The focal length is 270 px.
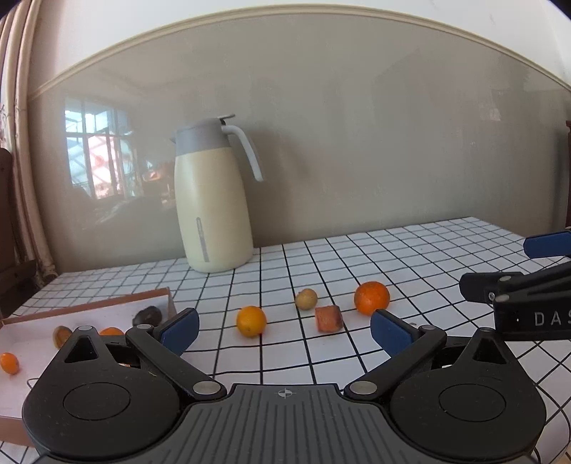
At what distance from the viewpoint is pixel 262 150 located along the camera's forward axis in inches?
21.78

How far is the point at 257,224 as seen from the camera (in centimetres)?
60.0

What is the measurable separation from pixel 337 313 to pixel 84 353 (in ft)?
0.794

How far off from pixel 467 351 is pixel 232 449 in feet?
0.250

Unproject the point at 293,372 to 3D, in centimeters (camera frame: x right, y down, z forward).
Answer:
(0.8, 11.9, 23.2)

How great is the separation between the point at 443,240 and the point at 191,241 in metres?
0.496

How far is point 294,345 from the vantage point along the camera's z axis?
27.0cm

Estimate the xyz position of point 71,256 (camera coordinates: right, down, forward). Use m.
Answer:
(-0.614, 0.028, 0.587)

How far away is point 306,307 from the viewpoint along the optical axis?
1.063 ft

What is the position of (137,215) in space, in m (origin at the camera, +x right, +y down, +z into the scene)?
(-0.356, -0.074, 0.574)

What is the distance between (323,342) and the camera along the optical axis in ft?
0.884

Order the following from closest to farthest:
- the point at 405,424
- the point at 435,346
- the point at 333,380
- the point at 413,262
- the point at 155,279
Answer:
the point at 405,424
the point at 435,346
the point at 333,380
the point at 413,262
the point at 155,279

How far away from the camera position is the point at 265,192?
58.1 cm

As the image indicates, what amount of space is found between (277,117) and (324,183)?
0.181 metres

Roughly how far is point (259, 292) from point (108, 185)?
482mm

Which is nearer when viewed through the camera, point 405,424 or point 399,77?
point 405,424

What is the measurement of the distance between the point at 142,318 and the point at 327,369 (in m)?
0.225

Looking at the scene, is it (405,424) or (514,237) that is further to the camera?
(514,237)

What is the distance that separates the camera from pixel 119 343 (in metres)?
0.081

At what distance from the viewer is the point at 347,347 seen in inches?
10.09

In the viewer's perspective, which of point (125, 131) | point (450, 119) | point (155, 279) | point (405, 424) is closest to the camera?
point (405, 424)

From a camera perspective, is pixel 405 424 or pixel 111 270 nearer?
pixel 405 424

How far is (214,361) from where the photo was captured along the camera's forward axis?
0.255 m
